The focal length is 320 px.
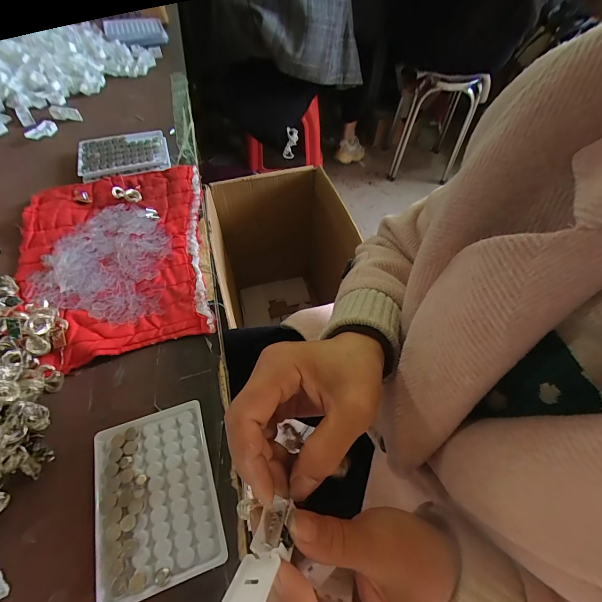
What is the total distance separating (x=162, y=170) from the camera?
505 millimetres

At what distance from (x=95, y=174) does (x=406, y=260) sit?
18.78 inches

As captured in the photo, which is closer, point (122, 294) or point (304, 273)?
point (122, 294)

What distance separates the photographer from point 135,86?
2.174ft

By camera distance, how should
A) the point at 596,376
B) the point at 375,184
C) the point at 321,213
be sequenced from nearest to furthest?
the point at 596,376
the point at 321,213
the point at 375,184

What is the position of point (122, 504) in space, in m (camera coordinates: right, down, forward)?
(-0.145, 0.166, 0.259)

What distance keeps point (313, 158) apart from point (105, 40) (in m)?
0.860

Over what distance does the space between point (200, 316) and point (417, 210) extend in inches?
10.51

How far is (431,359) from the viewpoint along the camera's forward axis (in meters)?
0.213

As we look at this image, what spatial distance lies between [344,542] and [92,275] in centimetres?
38.3

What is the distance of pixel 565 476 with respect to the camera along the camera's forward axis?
159 mm

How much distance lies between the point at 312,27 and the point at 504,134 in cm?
112.1

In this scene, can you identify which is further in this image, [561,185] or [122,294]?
[122,294]

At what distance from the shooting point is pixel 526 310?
0.565 feet

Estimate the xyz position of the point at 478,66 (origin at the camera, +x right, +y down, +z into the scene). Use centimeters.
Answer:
(71.4, -94.7, 128.3)

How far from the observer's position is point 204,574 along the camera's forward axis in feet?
0.784

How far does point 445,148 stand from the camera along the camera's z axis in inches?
66.18

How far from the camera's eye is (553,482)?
0.162 metres

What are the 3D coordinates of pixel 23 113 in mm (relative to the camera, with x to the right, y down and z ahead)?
(-520, -351, 595)

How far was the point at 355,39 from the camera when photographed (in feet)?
3.723

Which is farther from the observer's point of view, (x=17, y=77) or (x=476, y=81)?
(x=476, y=81)

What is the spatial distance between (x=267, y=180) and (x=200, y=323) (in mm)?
637

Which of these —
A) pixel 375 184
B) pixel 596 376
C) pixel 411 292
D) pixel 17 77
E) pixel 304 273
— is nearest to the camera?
pixel 596 376
